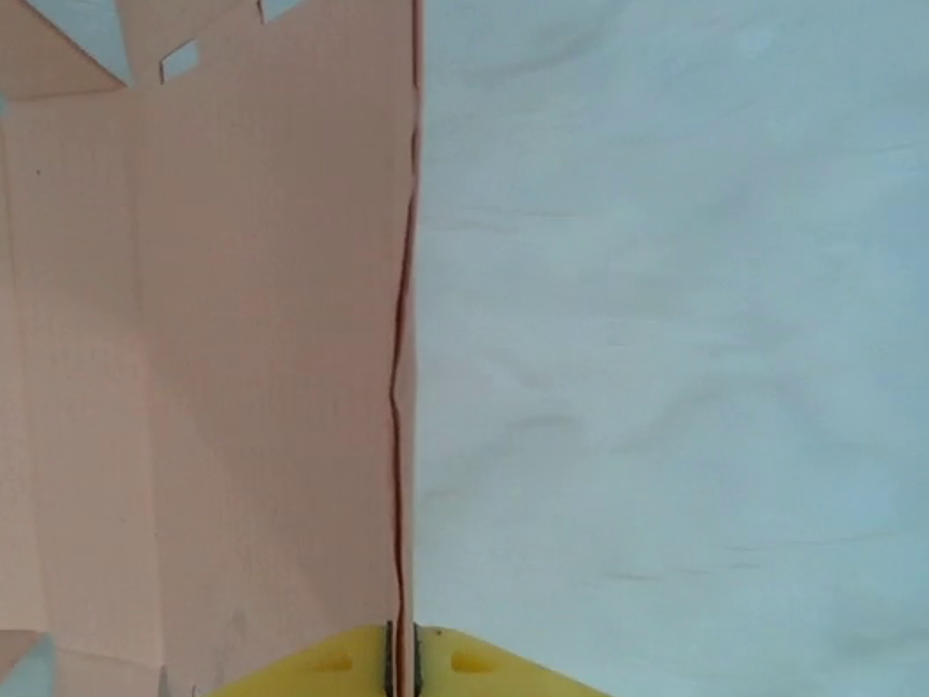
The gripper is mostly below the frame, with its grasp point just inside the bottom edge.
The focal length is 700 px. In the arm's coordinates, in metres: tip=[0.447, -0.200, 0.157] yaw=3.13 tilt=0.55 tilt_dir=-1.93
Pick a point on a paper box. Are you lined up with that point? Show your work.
Paper box: at (129, 300)
Where the gripper would land: (320, 545)
Offset right in the picture ~ -0.057 m
Offset up in the picture ~ 0.074 m
Picture right, in the arm's axes = (cos(yaw), sin(yaw)) = (cos(3.13), sin(3.13)) = (-1.000, 0.012)
Picture up, in the arm's axes = (-sin(yaw), cos(yaw)) = (-0.012, -1.000)
Move = offset right * picture right + offset up * picture up = -0.057 * (-1.000, 0.012) + 0.074 * (-0.012, -1.000) = (0.056, -0.075) m
Target = tip + move = (0.447, -0.200) + (0.056, -0.075) = (0.503, -0.275) m
Distance to move = sqrt(0.056**2 + (-0.075)**2) = 0.094 m
Lined up (within 0.02 m)? 0.094 >= 0.02, so no
